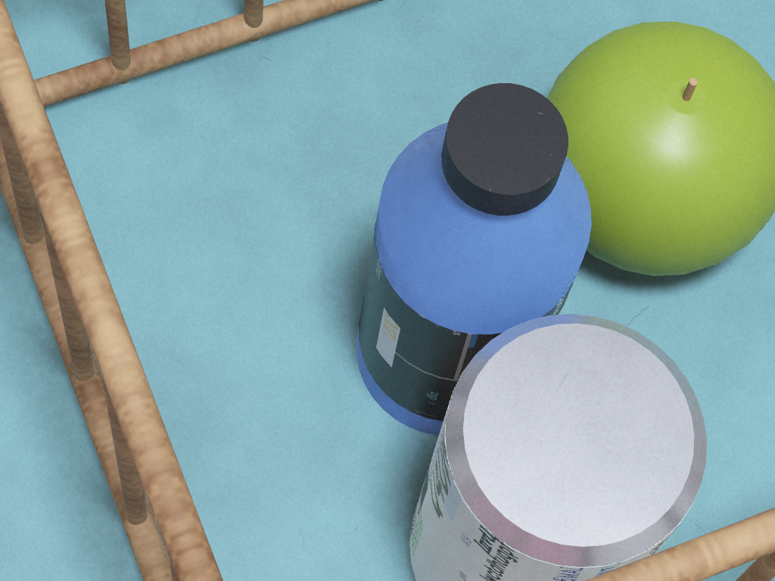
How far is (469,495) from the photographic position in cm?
52.4

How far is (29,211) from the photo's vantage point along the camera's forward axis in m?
0.632

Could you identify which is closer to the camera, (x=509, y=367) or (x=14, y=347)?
(x=509, y=367)

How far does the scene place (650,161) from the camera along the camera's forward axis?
618 millimetres

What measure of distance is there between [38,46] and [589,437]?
25.8cm

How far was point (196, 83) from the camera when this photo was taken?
691 millimetres

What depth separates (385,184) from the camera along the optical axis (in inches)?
22.14

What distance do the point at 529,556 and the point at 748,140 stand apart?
0.540 feet

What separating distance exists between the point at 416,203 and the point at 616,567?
10.5cm

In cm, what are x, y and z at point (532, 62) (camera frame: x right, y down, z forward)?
(4.8, -7.5, 70.2)

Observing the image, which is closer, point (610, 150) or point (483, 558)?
point (483, 558)

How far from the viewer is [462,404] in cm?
53.1

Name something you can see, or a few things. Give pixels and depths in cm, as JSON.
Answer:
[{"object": "can", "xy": [559, 457], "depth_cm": 52.7}]

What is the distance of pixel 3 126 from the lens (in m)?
0.577

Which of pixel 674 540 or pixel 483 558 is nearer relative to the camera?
pixel 483 558

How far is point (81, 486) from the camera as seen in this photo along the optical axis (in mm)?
641

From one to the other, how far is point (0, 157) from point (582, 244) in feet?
0.673

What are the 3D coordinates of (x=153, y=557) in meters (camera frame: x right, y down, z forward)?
(-0.069, 0.078, 0.624)
